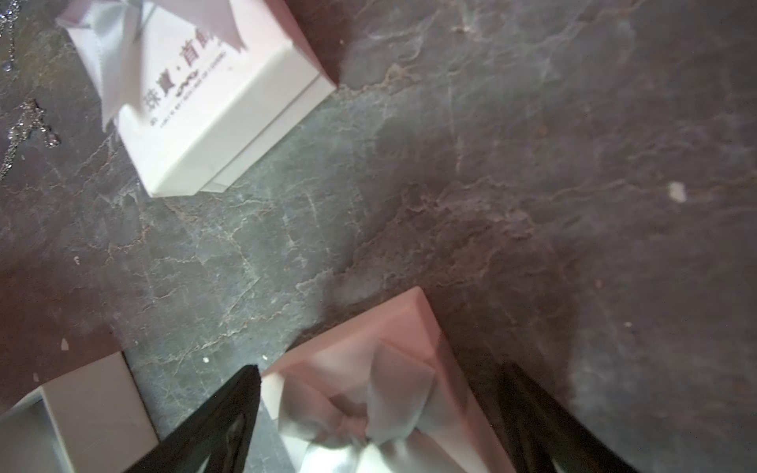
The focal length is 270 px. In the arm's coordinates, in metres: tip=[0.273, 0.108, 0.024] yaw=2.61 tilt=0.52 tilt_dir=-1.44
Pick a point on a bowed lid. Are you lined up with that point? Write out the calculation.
Bowed lid: at (347, 359)
Spot straight below the gripper: (375, 382)
Gap right in the picture ≈ -0.008 m
Gap up in the picture ≈ 0.009 m
Picture right, in the arm's axes = (cos(yaw), sin(yaw)) = (cos(2.61), sin(2.61)) = (-0.862, 0.507)
Picture up, in the arm's axes = (-sin(yaw), cos(yaw)) = (-0.507, -0.862)
Move = gap right * picture right + gap up * picture up = -0.008 * (-0.862, 0.507) + 0.009 * (-0.507, -0.862) = (0.002, -0.012) m
New position = tip + move = (0.273, 0.108) + (0.002, -0.012) = (0.275, 0.096) m
Length of the move = sqrt(0.002^2 + (-0.012)^2) = 0.012 m
Lined up (within 0.02 m)? 0.012 < 0.02, so yes
